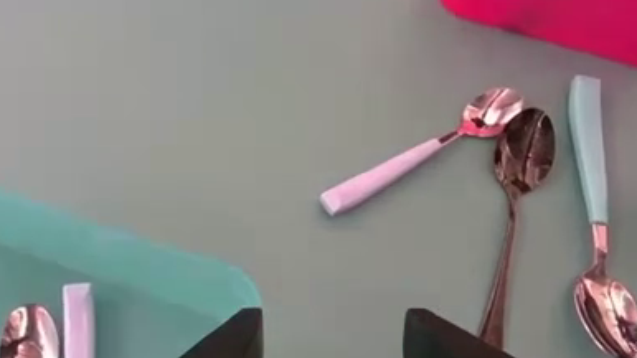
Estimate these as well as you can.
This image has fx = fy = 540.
Quick one: tapping the pale blue handle to move it nearer the all-metal spoon at x=27, y=357. right or left side, as seen in the image?
A. right
B. left
A
From the camera's viewpoint, on which side of the all-metal spoon at x=27, y=357 is the pale blue handle located: left or right?
A. right
B. left
A
